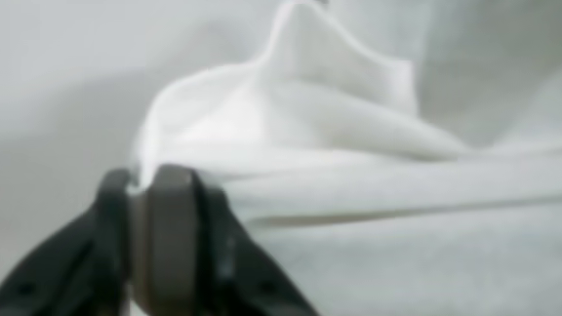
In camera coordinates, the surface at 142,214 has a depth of 3.9 inches.
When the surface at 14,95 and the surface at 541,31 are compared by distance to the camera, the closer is the surface at 541,31.
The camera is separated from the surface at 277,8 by 5.6 inches.
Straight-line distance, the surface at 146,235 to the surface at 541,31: 3.6 inches.
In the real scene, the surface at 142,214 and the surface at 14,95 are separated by 4.6 inches, point to point.
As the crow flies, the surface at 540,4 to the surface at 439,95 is 1.0 inches.
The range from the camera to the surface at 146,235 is 3.8 inches.
